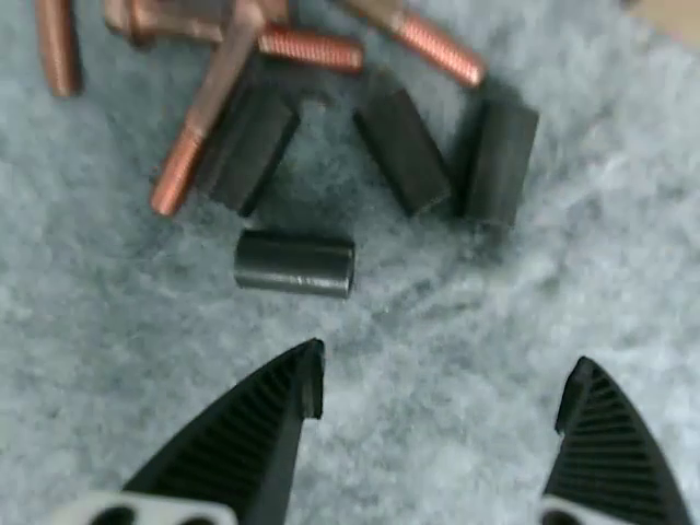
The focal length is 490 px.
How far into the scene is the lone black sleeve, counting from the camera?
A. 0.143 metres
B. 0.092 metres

A

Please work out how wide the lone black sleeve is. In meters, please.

0.018 metres.

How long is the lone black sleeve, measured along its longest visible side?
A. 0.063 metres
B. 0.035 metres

B

